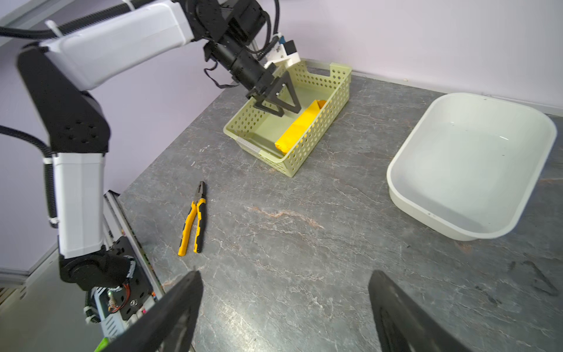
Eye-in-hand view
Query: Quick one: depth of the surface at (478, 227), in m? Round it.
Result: 0.31 metres
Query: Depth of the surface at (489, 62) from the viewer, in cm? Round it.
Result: 40 centimetres
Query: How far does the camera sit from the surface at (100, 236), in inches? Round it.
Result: 14 inches
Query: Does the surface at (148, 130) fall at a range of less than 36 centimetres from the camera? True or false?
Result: false
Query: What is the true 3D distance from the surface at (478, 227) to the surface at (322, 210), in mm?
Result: 246 millimetres
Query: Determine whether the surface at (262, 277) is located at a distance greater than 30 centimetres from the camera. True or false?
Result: true
